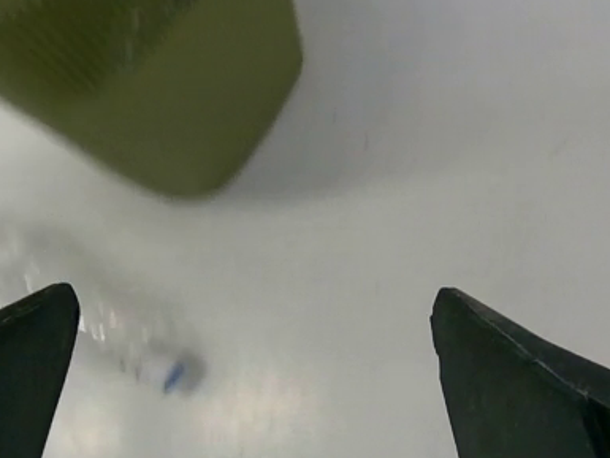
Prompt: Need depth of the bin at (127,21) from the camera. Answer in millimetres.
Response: Estimated at 302 millimetres.

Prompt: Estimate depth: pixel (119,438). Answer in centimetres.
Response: That's 46.2 centimetres.

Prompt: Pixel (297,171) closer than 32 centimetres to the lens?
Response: No

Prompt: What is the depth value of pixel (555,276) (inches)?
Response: About 17.5 inches.

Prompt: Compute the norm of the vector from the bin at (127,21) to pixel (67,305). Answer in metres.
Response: It's about 0.199 metres.

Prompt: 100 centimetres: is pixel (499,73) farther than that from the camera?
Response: No

